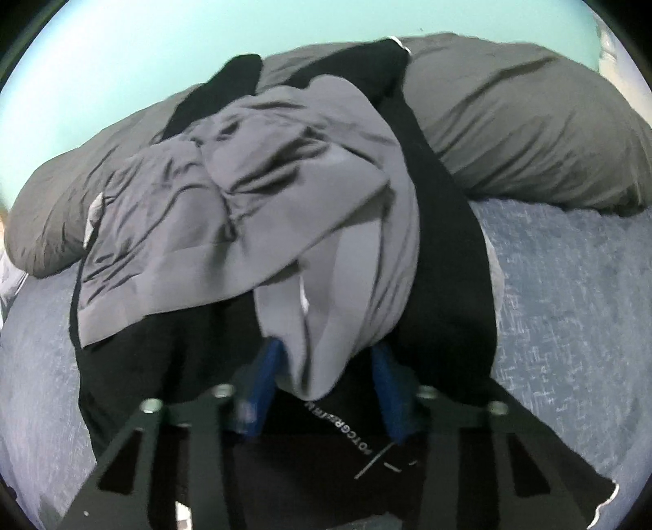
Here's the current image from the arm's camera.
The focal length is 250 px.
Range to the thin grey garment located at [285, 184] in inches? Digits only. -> 4.3
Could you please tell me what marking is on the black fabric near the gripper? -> Small white printed lettering
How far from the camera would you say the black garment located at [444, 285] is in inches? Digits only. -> 4.6
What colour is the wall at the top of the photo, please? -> The wall is a pale teal colour.
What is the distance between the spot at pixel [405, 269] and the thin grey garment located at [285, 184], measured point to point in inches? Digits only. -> 2.7
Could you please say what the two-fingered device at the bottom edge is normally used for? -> Grasping and picking up objects
